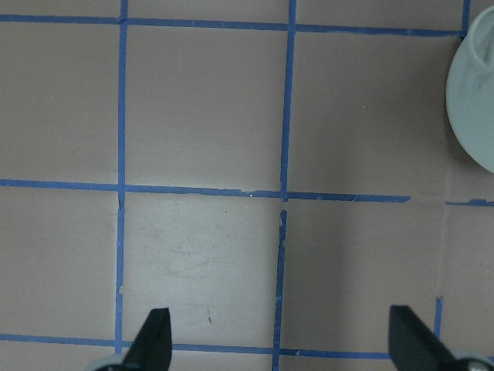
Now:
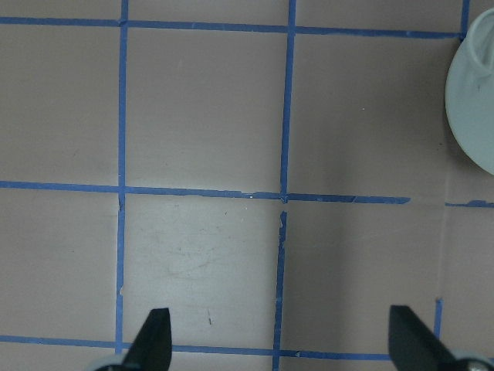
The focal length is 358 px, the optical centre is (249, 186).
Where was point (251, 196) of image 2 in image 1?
[251, 195]
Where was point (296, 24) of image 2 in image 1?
[297, 22]
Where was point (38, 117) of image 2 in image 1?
[37, 115]
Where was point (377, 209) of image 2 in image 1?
[378, 208]
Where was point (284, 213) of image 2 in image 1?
[284, 212]
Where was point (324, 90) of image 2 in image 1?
[324, 88]
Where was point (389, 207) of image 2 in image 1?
[389, 206]
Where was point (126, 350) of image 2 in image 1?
[126, 349]
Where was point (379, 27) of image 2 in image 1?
[379, 25]
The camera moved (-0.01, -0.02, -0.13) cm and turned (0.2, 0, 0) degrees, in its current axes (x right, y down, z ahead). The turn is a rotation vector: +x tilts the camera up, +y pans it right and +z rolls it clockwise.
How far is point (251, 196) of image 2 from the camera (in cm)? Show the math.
Same point in image 1: (251, 195)
Lens distortion: small
With the camera's turn undone = (251, 195) rotated by (-0.2, 0, 0) degrees = (251, 196)
Shift in x = 251 - 251 = 0 px, too small to triangulate
Estimated depth: about 52.7 cm
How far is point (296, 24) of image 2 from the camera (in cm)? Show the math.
Same point in image 1: (297, 22)
Lens distortion: small
With the camera's turn undone = (297, 22) rotated by (-0.2, 0, 0) degrees = (297, 24)
Shift in x = 297 - 296 = 1 px, too small to triangulate
Estimated depth: about 50.8 cm
